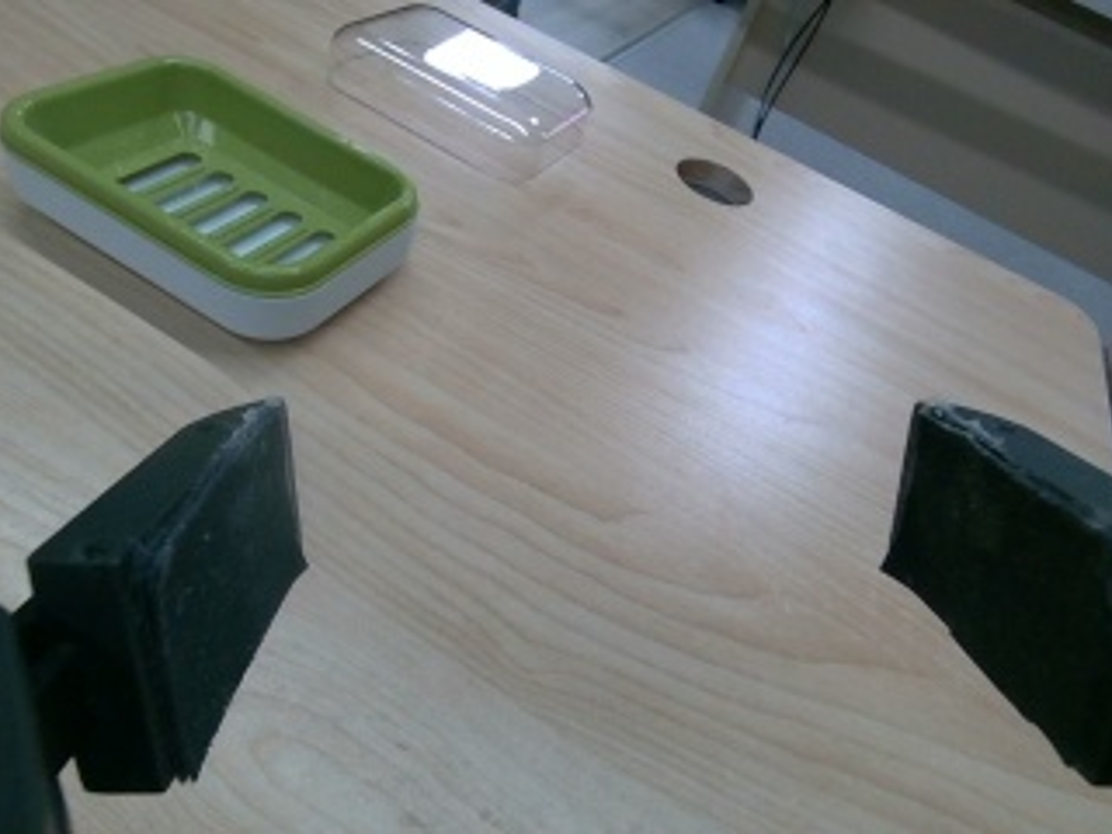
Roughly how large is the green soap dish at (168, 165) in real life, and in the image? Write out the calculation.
Real size ~ 13.2 cm
Edges: (37, 95), (373, 283)
Size in pixels = sqrt((373 - 37)**2 + (283 - 95)**2) = 385 px
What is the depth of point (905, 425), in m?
0.339
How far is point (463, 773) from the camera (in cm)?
19.0
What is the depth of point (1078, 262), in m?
1.413
